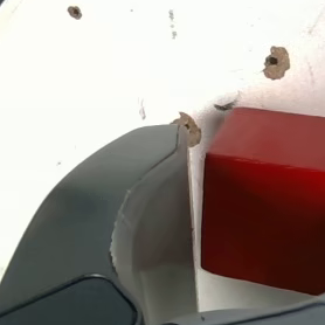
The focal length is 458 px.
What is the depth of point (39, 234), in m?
0.085
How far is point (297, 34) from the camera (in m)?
0.138
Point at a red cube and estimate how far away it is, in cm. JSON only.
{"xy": [281, 196], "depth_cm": 11.6}
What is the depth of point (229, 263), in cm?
12.9
